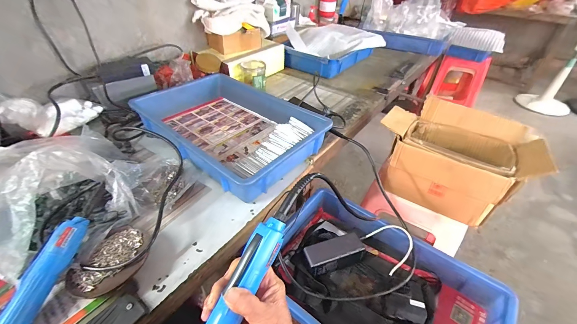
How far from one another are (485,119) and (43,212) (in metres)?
0.975

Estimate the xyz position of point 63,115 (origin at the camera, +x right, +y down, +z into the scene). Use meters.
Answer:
(-0.493, -0.103, 0.566)

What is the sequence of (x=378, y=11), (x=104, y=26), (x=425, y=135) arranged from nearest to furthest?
(x=104, y=26) → (x=425, y=135) → (x=378, y=11)

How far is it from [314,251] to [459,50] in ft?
5.562

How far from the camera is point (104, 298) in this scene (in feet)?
1.178

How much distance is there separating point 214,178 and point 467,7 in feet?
8.576

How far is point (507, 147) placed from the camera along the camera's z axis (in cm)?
63.4

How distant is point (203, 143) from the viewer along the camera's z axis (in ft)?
2.102

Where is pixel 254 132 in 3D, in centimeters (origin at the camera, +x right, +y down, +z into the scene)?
(-9.1, -8.0, 69.4)

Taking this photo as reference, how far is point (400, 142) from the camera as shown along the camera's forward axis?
2.194 ft

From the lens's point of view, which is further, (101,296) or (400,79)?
(400,79)

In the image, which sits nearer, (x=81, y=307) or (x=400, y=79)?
(x=81, y=307)

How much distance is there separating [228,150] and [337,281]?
15.30 inches

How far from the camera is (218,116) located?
29.25 inches

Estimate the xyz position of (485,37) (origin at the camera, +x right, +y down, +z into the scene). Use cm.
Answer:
(125.9, -79.4, 165.2)

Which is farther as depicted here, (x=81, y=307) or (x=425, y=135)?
(x=425, y=135)

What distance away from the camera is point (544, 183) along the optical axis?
147.9 centimetres

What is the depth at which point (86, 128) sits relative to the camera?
0.566 metres

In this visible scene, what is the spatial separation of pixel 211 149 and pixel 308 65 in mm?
548

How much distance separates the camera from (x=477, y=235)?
119.4 cm

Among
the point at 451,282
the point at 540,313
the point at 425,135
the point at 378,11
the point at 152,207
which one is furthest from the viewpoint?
the point at 378,11

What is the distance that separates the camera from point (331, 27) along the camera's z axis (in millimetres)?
1245

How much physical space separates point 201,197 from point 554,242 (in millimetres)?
1599
